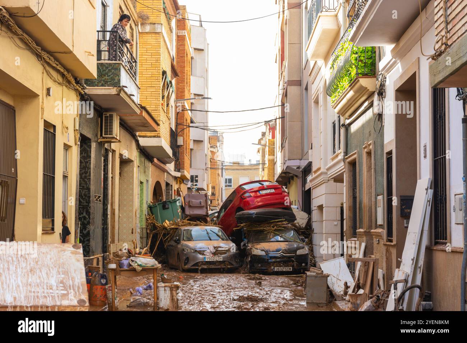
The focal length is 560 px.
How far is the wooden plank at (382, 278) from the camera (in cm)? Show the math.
Edge pixels: (381, 269), (382, 290)
Real size ≈ 37.2 cm
Size in pixels = √((382 - 381)² + (290 - 269)²) = 21 px
Depth = focal length × real size / size in pixels = 560 × 37.2 / 21 = 992.0 cm
